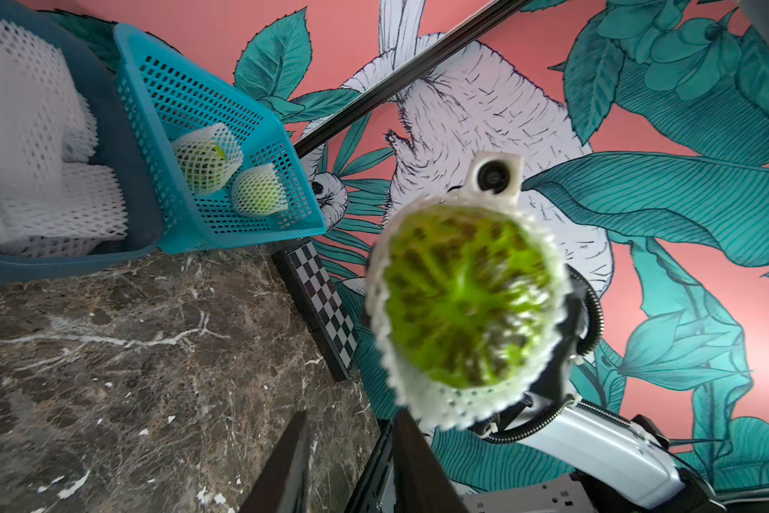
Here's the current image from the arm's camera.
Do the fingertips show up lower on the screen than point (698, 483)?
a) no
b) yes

a

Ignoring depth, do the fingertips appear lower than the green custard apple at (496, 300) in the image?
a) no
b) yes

b

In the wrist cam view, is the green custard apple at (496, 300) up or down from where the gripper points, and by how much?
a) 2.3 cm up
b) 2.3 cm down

a

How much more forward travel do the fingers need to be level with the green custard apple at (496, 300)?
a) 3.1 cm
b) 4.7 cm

a

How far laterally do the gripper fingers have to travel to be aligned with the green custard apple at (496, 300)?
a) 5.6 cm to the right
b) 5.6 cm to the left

a

